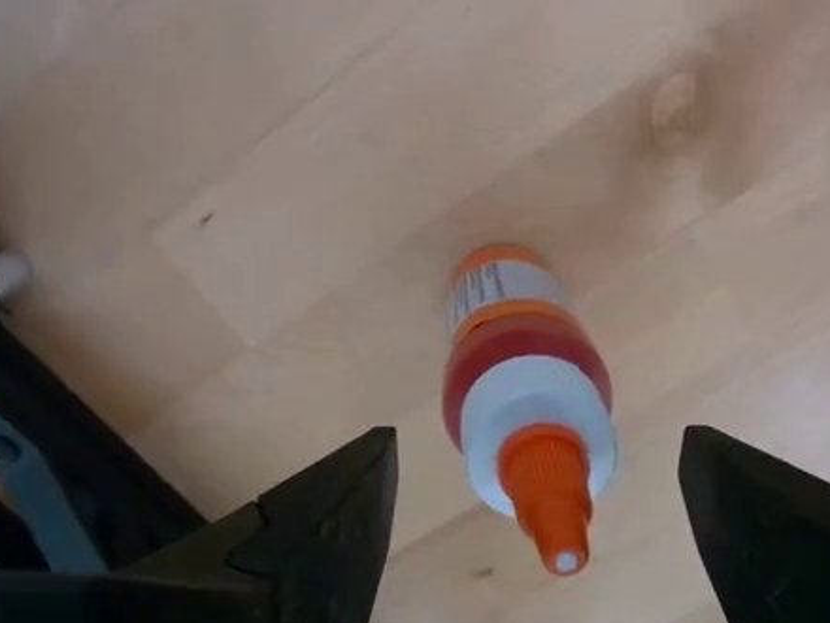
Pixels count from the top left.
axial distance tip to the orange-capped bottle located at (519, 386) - 0.6 centimeters.
